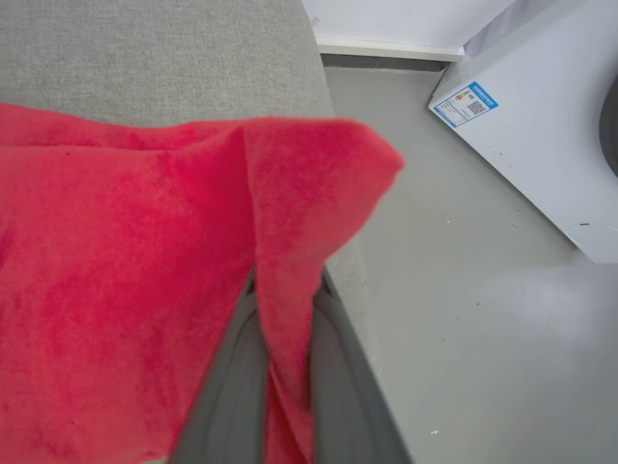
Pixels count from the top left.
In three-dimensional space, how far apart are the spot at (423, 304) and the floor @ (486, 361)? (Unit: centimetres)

20.2

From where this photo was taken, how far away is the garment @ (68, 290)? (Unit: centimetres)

13.7

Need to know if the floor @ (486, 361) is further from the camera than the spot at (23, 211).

yes

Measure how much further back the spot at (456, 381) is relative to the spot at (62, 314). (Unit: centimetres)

52.5

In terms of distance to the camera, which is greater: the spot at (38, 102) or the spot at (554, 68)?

spot at (554, 68)

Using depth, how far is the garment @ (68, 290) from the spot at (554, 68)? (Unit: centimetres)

71.8

